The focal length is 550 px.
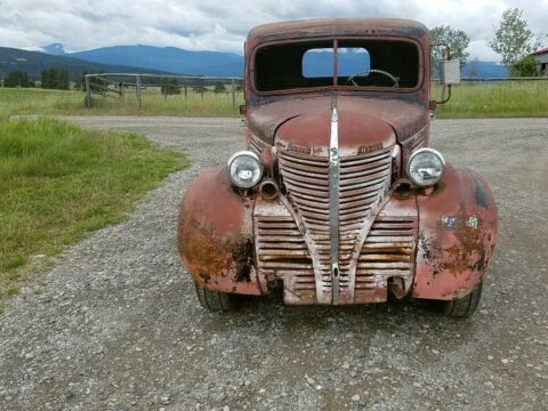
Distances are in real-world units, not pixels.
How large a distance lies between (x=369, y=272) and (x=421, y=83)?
194 cm

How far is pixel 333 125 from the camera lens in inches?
132

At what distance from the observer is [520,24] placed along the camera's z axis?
1968 inches

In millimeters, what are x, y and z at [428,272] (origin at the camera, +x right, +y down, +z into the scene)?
(929, 401, 3214)

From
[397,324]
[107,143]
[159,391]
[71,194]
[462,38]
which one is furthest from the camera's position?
[462,38]

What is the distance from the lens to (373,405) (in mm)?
2838

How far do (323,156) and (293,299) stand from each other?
897 millimetres

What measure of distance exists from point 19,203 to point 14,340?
12.0 ft

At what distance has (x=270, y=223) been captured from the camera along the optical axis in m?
3.36

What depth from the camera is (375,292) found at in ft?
10.8

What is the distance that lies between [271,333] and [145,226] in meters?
3.02

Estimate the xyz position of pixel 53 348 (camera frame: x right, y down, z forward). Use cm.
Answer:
(-143, 93, 362)

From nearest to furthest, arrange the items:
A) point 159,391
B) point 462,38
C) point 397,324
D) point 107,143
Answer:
1. point 159,391
2. point 397,324
3. point 107,143
4. point 462,38

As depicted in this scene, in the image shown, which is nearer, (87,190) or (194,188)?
(194,188)

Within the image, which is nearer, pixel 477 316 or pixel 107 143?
pixel 477 316

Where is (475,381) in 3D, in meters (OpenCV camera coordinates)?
(1.14, 1.00, 2.99)

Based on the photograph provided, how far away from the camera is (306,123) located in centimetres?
351

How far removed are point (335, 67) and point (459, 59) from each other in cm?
133

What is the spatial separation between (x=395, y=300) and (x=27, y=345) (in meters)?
2.54

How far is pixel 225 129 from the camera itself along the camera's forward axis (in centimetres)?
1490

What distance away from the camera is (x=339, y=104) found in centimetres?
407

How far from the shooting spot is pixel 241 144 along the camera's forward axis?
39.4 ft

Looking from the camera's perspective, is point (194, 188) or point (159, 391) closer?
point (159, 391)
